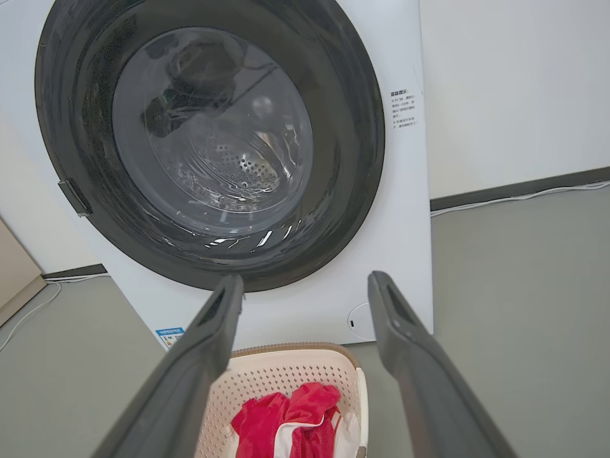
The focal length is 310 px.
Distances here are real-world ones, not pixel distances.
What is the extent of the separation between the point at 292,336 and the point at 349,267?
0.708ft

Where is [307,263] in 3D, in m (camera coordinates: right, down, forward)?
(0.003, 0.058, 0.512)

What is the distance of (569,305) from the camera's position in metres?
0.62

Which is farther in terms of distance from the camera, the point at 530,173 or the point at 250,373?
the point at 530,173

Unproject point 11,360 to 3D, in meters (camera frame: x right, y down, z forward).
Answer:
(-0.947, 0.424, 0.947)

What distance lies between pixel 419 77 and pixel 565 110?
0.74m

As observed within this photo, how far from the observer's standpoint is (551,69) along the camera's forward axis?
78.1 centimetres

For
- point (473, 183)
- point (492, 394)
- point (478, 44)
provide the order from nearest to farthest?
point (492, 394) → point (478, 44) → point (473, 183)

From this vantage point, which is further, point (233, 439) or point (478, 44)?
point (478, 44)

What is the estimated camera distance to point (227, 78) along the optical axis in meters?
0.42

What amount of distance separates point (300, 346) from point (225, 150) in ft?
1.13

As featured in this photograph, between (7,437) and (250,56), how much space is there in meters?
1.00

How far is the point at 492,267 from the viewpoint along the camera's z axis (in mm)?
760

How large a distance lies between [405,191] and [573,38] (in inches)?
28.12

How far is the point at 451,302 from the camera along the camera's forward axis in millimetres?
698

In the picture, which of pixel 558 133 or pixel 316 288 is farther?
pixel 558 133

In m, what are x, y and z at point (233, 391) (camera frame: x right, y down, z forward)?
(-0.130, 0.295, 0.560)

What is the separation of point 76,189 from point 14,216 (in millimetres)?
1001

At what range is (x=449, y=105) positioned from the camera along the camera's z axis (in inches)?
33.30

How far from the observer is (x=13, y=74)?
405 millimetres

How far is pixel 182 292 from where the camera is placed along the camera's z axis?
23.66 inches

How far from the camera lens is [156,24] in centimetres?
36.6

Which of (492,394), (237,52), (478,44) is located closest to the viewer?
(237,52)
